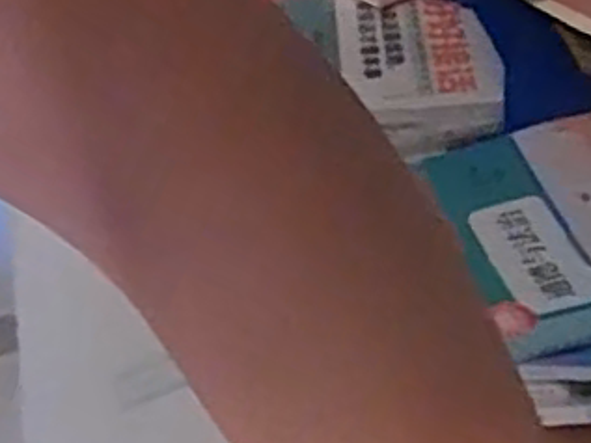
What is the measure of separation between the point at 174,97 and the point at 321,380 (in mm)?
71

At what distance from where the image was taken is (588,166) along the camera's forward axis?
64.9 centimetres

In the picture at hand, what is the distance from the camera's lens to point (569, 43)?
2.396 feet

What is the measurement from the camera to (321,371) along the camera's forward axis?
235mm

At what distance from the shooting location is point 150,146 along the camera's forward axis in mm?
225

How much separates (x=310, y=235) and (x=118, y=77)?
0.05m

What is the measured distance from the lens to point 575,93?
0.76 meters

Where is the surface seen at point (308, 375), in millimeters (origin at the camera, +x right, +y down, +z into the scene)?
(3, 34, 235)

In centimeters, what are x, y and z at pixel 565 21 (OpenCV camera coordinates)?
(19.0, -14.1, 71.7)

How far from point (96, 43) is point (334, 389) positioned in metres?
0.09

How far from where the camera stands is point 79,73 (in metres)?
0.22

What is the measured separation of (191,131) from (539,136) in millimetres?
495

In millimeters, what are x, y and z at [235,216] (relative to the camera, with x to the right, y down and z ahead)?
(-13, -1, 229)

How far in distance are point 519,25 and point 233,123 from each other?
1.837ft

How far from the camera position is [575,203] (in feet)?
2.07

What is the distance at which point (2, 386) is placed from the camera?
1.58 metres

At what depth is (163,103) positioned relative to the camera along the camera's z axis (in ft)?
0.73
